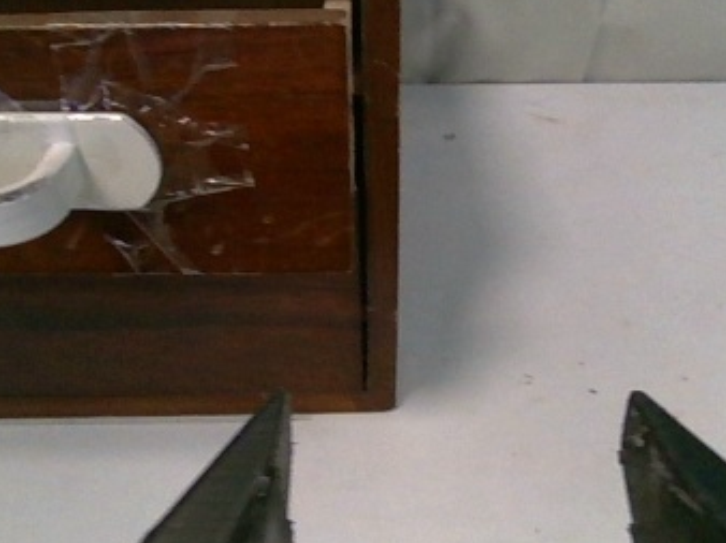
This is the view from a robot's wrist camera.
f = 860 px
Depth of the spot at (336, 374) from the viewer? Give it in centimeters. The spot at (336, 374) sits about 36.2 centimeters away.
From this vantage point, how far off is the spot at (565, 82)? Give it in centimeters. 66.3 centimeters from the camera.
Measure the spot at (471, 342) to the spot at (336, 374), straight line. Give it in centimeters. approx 8.6 centimeters
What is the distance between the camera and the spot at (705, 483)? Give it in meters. Around 0.083 meters.
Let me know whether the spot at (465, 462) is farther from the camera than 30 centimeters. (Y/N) Y
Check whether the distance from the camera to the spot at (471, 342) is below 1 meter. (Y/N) Y
